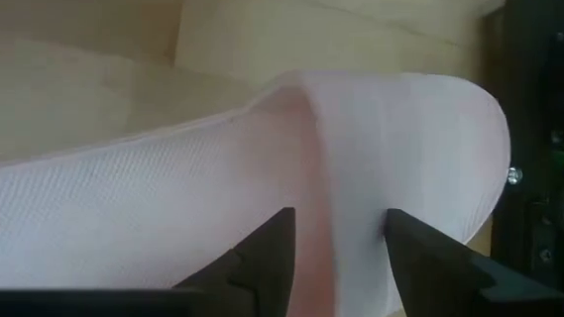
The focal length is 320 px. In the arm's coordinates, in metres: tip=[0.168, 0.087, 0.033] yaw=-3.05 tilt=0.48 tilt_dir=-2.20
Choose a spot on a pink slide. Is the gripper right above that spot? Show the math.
Pink slide: at (350, 145)
Going straight down, the gripper lands at: (345, 217)
Gap right in the picture ≈ 0.003 m
Gap up in the picture ≈ 0.025 m
Picture right, in the arm's axes = (cos(yaw), sin(yaw)) = (cos(-3.05), sin(-3.05)) = (-0.996, -0.091)
Picture up, in the arm's axes = (-sin(yaw), cos(yaw)) = (0.091, -0.996)
Move = gap right · picture right + gap up · picture up = 0.003 · (-0.996, -0.091) + 0.025 · (0.091, -0.996) = (-0.001, -0.025) m
New position = tip + move = (0.168, 0.087) + (-0.001, -0.025) = (0.167, 0.062) m
Length of the move = √((-0.001)² + (-0.025)²) = 0.025 m
Lined up (within 0.02 m)? 0.025 ≥ 0.02, so no
